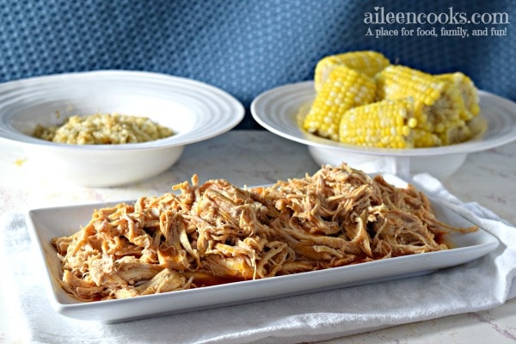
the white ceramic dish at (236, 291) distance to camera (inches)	30.2
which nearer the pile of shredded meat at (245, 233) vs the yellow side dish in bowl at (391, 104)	pile of shredded meat
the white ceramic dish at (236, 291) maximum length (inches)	13.0
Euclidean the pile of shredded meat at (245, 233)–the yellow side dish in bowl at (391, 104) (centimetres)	27.8
